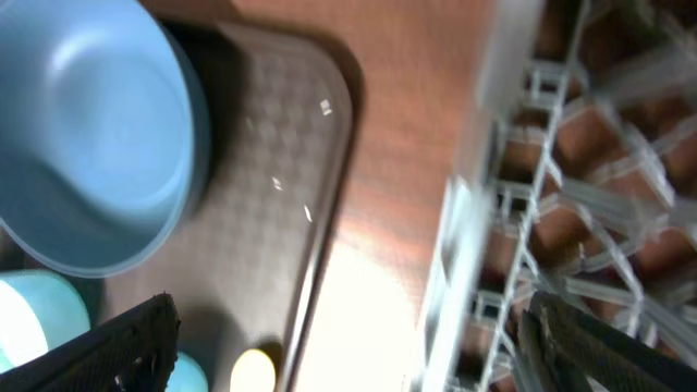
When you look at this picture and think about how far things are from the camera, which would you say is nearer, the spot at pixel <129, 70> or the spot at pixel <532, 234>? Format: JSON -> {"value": "spot at pixel <532, 234>"}
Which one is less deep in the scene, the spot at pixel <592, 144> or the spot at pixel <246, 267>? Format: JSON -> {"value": "spot at pixel <592, 144>"}
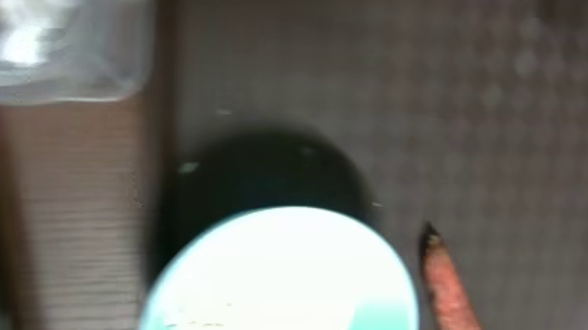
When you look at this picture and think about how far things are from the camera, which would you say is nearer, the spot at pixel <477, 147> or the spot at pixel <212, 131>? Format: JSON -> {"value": "spot at pixel <212, 131>"}
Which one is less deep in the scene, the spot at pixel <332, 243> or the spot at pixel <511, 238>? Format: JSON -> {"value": "spot at pixel <332, 243>"}
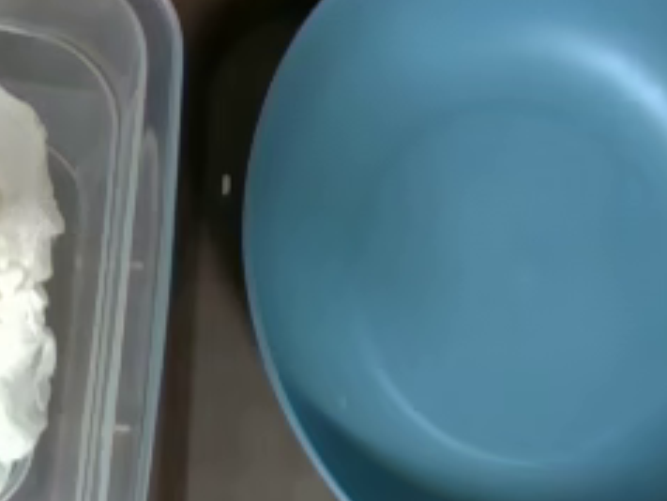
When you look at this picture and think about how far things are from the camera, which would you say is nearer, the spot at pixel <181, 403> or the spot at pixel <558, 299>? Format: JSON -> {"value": "spot at pixel <181, 403>"}
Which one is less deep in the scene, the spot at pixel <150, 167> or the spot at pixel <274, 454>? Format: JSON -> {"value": "spot at pixel <150, 167>"}
